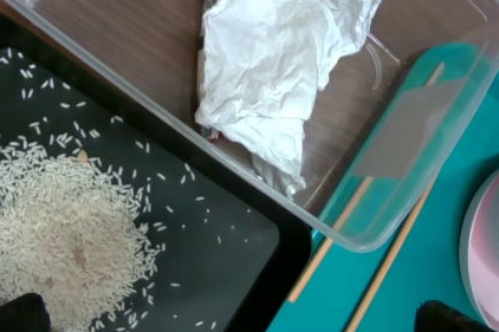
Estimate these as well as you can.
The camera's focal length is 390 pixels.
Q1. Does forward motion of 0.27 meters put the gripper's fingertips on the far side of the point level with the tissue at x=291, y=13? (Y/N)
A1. Y

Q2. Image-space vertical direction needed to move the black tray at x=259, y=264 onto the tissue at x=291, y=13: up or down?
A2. Up

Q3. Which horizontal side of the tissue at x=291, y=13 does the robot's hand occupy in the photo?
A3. Left

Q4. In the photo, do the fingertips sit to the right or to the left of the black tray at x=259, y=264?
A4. Left

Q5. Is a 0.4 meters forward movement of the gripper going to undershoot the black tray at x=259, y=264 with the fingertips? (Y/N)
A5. N

